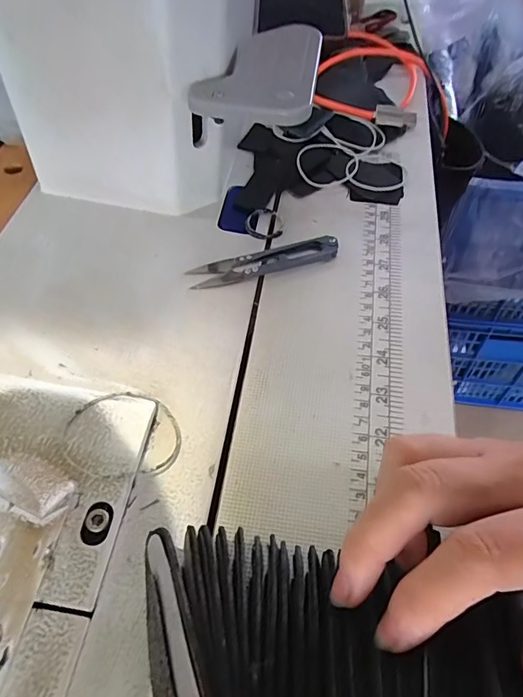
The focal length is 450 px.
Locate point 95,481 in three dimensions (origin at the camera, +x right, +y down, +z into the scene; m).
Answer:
(-0.078, 0.063, 0.214)

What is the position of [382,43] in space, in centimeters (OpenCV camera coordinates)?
(12.1, -30.3, 45.2)

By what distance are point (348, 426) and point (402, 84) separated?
0.363 meters

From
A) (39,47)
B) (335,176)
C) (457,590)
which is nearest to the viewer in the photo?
(457,590)

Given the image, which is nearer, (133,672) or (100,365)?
(133,672)

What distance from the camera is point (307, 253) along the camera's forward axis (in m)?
0.312

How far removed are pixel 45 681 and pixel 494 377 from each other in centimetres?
97.4

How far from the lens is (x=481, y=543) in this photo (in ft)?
0.430

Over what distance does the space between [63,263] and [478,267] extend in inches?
24.66

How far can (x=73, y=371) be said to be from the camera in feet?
0.836

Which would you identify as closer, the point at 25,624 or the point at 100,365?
the point at 25,624

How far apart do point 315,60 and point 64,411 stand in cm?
25.8

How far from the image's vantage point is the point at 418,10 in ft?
1.770

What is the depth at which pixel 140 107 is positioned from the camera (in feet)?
0.880

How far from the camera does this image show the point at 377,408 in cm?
24.8

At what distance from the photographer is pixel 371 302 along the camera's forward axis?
29.1 centimetres

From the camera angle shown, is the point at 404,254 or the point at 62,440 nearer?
the point at 62,440

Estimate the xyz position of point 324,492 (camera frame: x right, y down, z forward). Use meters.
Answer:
(0.031, 0.071, 0.225)

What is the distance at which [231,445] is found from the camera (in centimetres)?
24.1

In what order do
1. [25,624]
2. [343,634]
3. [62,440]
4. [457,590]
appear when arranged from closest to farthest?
[457,590] < [343,634] < [25,624] < [62,440]

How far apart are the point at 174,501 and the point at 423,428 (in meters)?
0.133

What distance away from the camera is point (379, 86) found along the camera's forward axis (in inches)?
16.90

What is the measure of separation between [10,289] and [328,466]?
8.51 inches
